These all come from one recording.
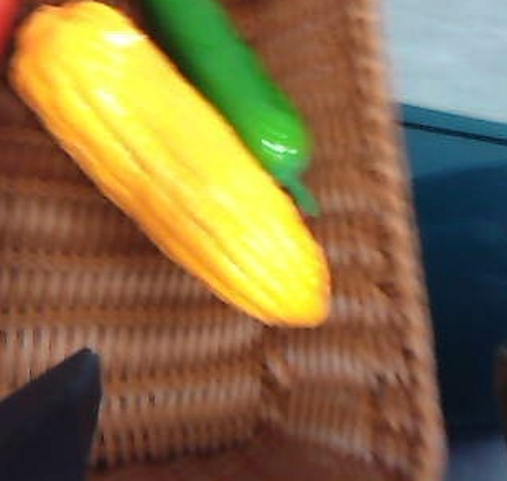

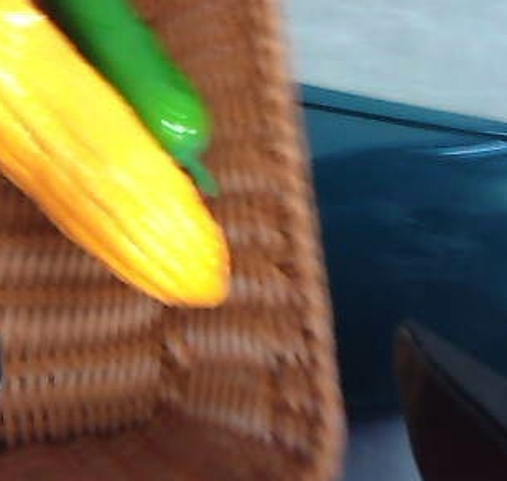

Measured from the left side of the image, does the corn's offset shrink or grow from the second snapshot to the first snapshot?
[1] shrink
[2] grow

[2] grow

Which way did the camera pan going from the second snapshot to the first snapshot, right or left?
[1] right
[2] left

[2] left

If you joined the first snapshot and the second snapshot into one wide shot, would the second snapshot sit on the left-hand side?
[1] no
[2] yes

[1] no

